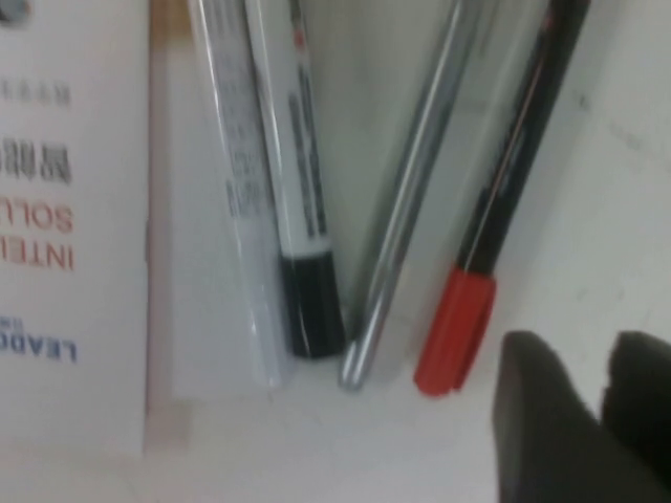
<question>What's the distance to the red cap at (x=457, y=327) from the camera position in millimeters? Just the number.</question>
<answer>190</answer>
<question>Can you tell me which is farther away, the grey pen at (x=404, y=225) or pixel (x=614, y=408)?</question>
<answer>grey pen at (x=404, y=225)</answer>
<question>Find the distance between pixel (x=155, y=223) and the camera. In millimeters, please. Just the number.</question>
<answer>195</answer>
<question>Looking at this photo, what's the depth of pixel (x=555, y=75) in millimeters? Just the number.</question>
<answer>170</answer>
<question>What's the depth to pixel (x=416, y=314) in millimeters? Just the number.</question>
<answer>198</answer>
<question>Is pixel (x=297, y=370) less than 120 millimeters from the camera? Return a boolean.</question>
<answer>False</answer>
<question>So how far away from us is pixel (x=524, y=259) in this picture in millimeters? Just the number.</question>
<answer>191</answer>
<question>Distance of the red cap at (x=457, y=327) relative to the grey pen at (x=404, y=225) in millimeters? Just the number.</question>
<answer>35</answer>
